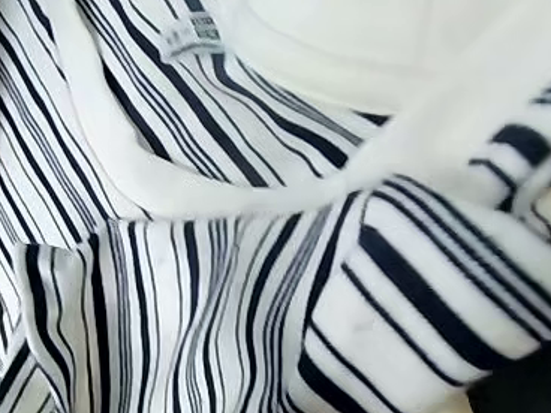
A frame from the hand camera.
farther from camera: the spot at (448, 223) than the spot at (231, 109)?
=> no
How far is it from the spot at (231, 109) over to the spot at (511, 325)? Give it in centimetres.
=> Around 8.6 centimetres, point to point.
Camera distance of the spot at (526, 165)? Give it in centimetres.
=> Roughly 6.7 centimetres from the viewpoint.
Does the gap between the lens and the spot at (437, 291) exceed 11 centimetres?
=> no
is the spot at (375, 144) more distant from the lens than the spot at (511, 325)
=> yes
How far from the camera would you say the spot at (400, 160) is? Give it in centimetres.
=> The spot at (400, 160) sits about 7.6 centimetres away.
